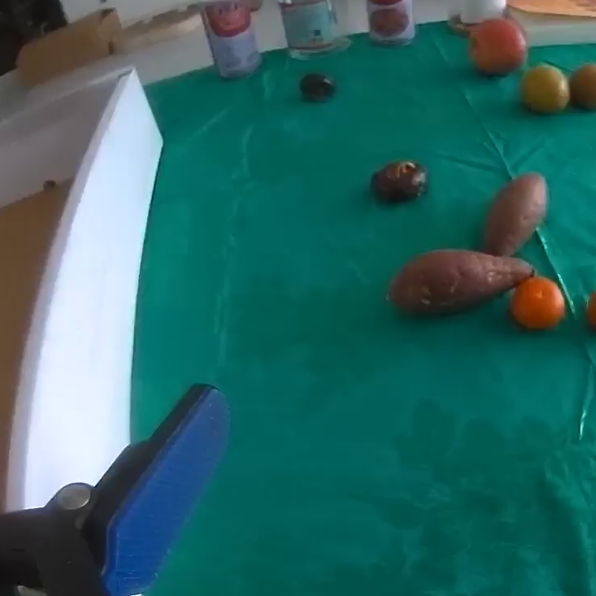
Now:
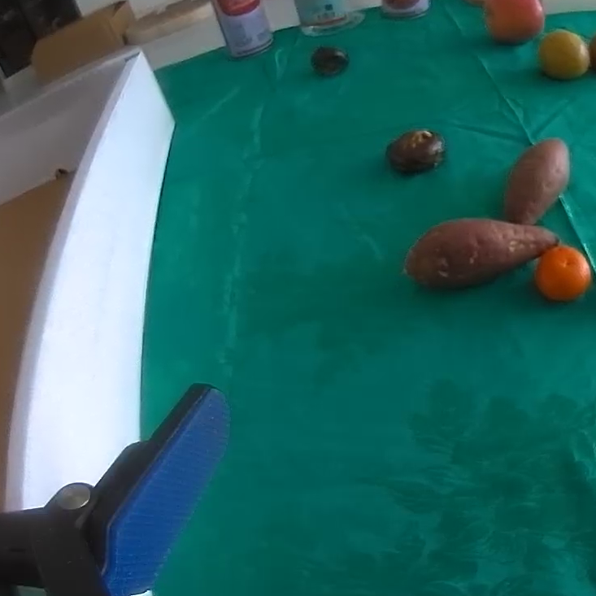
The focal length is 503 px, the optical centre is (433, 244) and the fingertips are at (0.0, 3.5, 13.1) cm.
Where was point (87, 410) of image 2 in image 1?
[81, 424]
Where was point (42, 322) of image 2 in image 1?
[40, 335]
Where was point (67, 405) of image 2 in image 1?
[66, 419]
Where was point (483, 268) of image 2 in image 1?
[463, 297]
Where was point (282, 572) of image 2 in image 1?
[274, 582]
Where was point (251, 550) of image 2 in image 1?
[244, 562]
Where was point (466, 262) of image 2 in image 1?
[447, 290]
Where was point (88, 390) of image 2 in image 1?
[84, 405]
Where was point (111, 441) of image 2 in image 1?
[105, 456]
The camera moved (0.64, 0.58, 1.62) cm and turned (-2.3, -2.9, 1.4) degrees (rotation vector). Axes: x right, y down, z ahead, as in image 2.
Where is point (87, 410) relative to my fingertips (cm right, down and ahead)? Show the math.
Match in image 1: (81, 424)
Lens distortion: noticeable, but triangulation still works here
Without the rotation = (81, 424) rotated by (2.3, 2.9, -1.4) degrees = (126, 404)
Parallax in x = 126 - 87 = 39 px
Pixels from centre = 126 - 433 = -307 px
Depth = (focal length * move right - pixels from centre * move ahead) / parallax = (503 * 0.64 - (-307) * 1.62) / 39 = (321.92 - (-497.34)) / 39 = 819.26 / 39 = 21.0 cm
Right of the camera ≈ -18.4 cm
Down from the camera ≈ 8.8 cm
Offset = (right, down, depth) - fingertips = (-18.4, 8.8, 21.0) - (0.0, 3.5, 13.1) = (-18.4, 5.3, 7.9) cm
Would the fingertips close on that exact spot? no
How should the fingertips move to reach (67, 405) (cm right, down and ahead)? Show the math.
Match in image 1: (66, 419)
Lens distortion: noticeable, but triangulation still works here
Without the rotation = (66, 419) rotated by (2.3, 2.9, -1.4) degrees = (112, 399)
Parallax in x = 112 - 67 = 45 px
Pixels from centre = 112 - 433 = -321 px
Depth = (focal length * move right - pixels from centre * move ahead) / parallax = (503 * 0.64 - (-321) * 1.62) / 45 = (321.92 - (-520.02)) / 45 = 841.94 / 45 = 18.7 cm
Right of the camera ≈ -17.7 cm
Down from the camera ≈ 7.8 cm
Offset = (right, down, depth) - fingertips = (-17.7, 7.8, 18.7) - (0.0, 3.5, 13.1) = (-17.7, 4.3, 5.6) cm
Would the fingertips close on that exact spot? no
